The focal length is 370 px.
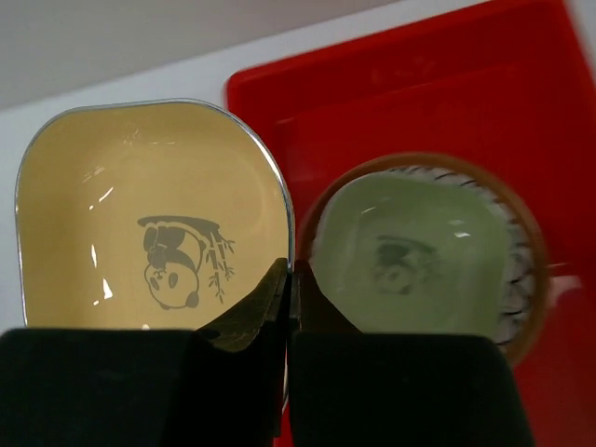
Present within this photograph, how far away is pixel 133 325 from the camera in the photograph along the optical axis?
0.619 feet

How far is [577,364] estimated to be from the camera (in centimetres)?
29.4

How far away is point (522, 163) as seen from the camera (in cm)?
33.3

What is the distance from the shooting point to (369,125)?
0.37 meters

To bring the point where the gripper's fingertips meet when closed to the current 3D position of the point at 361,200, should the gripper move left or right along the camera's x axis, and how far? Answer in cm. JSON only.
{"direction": "right", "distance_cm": 5.1}

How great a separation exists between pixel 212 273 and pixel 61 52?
391 millimetres

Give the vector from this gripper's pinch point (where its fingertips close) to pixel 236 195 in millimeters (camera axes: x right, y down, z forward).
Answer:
(-27, -31, 20)

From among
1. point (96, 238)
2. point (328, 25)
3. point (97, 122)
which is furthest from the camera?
point (328, 25)

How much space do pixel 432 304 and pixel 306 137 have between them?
0.681 ft

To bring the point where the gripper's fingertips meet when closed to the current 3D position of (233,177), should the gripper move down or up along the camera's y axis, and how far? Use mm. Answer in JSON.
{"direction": "up", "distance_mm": 39}

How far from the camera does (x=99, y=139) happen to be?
0.17 metres

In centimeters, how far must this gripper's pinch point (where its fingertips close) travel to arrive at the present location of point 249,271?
3.0

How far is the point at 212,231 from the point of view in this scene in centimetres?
17.4

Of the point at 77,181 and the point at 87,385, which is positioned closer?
the point at 87,385

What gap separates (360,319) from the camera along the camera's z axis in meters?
0.29

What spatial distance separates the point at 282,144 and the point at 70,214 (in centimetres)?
23.9

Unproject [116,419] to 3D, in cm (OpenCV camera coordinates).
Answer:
(-1.5, 1.6, 2.9)

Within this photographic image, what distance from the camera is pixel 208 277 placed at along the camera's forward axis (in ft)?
0.58

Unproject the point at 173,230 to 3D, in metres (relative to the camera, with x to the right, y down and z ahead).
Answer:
(-0.065, 0.005, 0.180)

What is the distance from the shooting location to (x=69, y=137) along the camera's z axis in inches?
6.64

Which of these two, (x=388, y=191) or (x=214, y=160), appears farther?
(x=388, y=191)

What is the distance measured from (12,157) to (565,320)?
2.116 feet

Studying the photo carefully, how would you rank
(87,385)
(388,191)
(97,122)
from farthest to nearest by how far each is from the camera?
(388,191), (97,122), (87,385)

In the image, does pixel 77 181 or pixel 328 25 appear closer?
pixel 77 181

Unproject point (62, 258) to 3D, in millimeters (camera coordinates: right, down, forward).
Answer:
(-124, 19, 184)

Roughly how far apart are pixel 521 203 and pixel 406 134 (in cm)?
12.5
